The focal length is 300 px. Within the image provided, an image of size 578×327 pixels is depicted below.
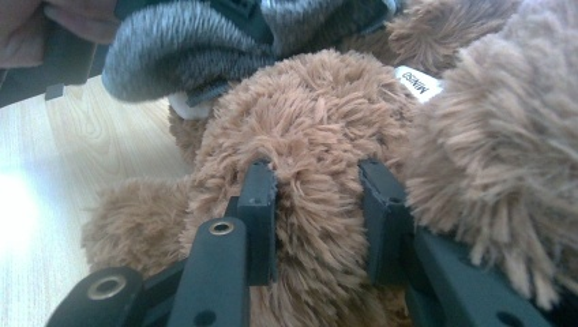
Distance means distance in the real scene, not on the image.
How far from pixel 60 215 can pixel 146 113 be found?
0.475ft

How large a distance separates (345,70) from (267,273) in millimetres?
79

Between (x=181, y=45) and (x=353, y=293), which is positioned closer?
(x=353, y=293)

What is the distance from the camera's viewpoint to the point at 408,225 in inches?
2.90

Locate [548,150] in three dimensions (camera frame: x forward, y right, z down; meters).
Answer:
(0.053, 0.047, -0.002)

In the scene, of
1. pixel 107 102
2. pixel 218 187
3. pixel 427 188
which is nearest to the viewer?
pixel 427 188

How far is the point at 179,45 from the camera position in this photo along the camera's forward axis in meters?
0.143

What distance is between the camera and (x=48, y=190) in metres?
0.247

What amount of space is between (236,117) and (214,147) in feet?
0.041

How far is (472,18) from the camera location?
14.1cm

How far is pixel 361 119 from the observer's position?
0.310 ft

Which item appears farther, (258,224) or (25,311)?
(25,311)

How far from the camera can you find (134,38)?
0.140 m

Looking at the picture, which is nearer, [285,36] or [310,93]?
[310,93]

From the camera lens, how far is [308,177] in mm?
85

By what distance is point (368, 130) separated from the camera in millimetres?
93

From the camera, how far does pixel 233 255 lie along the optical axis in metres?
0.060

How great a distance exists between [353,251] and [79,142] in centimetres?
32.2

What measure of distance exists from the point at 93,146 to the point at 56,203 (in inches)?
3.02

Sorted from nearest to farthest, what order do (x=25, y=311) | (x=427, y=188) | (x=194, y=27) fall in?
(x=427, y=188) < (x=194, y=27) < (x=25, y=311)

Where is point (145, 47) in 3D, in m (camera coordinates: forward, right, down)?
(0.140, -0.068, -0.055)

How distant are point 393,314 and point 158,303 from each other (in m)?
0.059

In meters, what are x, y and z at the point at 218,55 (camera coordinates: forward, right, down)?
(0.151, -0.036, -0.055)
